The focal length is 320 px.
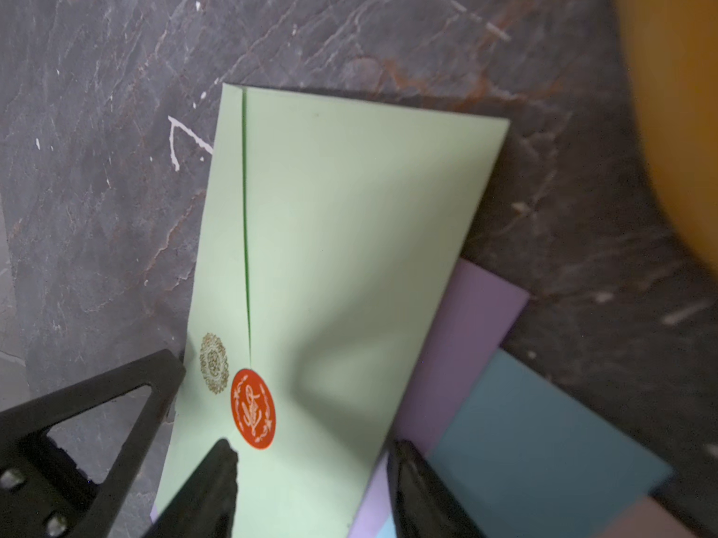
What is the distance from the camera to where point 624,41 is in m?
0.071

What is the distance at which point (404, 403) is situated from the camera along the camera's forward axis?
98 mm

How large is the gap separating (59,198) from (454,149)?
0.955 feet

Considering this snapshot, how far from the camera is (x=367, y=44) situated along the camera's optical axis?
9.5 centimetres

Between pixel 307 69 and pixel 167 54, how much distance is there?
0.087m

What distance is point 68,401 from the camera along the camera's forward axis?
0.355ft

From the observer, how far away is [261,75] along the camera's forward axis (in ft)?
0.375

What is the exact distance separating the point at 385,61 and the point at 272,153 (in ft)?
0.154

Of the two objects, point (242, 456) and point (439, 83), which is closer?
point (439, 83)

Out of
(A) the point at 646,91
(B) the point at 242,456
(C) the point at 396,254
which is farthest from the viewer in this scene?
(B) the point at 242,456

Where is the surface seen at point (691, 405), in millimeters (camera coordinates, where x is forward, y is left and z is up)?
(72, -65, -25)

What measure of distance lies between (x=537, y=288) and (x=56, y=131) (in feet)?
1.031

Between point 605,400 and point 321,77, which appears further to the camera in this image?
point 321,77

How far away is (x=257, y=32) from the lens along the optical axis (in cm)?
11.3

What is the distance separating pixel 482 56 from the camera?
8.2 centimetres

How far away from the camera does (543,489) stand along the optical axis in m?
0.084

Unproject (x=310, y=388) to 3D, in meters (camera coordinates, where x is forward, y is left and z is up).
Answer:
(0.111, 0.018, -0.040)

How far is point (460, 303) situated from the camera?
8.9cm

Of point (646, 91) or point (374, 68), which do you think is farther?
point (374, 68)

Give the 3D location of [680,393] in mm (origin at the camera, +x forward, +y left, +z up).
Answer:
(72, -63, -23)

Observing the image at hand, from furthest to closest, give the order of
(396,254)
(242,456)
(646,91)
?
(242,456), (396,254), (646,91)

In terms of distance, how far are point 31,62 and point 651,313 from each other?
1.280 feet

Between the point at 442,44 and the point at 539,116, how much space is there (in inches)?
1.19
